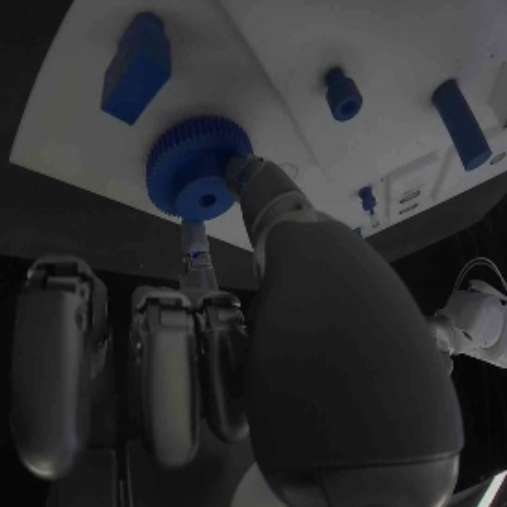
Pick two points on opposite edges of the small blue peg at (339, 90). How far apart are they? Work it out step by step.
Physical size: about 1.8 cm
Edge pixels: (330, 71), (353, 117)
Size in pixels = sqrt((353 - 330)^2 + (117 - 71)^2) = 51 px
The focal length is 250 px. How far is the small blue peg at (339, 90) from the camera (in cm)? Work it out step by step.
Distance from the camera = focal length * physical size / size in pixels = 250 * 1.8 / 51 = 8.8 cm
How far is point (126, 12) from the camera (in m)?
0.060
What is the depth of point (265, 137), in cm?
13.4
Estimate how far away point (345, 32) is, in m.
0.072
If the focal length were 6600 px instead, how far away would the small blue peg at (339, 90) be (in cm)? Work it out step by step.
Distance from the camera = focal length * physical size / size in pixels = 6600 * 1.8 / 51 = 232.9 cm
